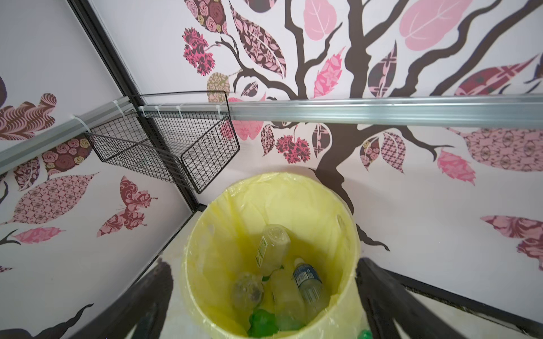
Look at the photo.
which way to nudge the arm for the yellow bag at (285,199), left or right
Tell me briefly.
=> I'm going with right.
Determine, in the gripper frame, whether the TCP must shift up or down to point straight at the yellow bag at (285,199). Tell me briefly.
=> Go down.
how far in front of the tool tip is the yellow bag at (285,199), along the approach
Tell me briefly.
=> I'd say 28.2 centimeters.
